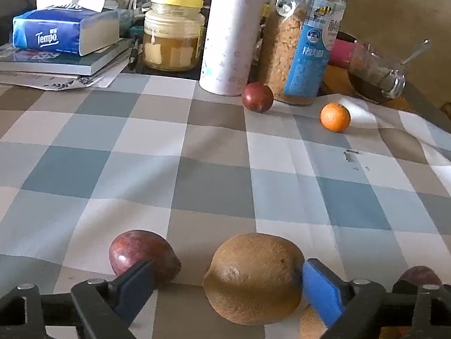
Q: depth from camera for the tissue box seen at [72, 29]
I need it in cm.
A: Around 37.0 centimetres
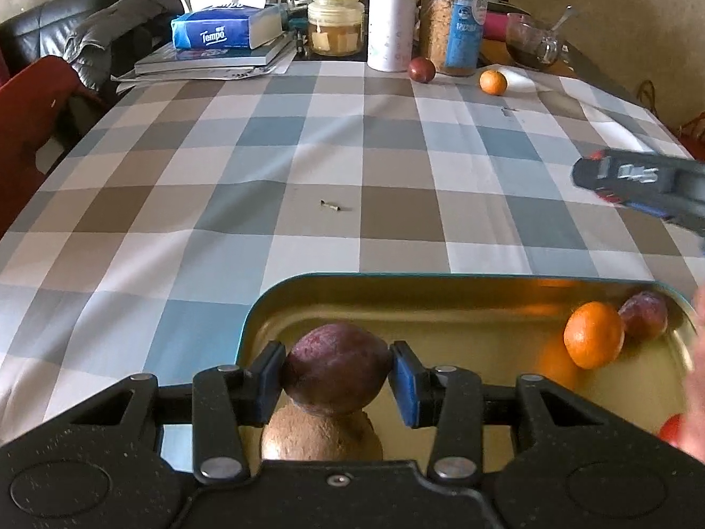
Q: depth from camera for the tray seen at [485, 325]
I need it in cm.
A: Around 23.2 centimetres
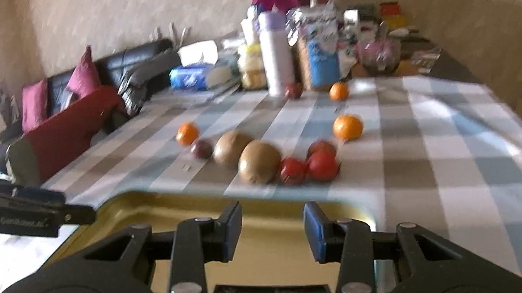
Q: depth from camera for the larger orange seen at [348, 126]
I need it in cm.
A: Around 40.1 centimetres
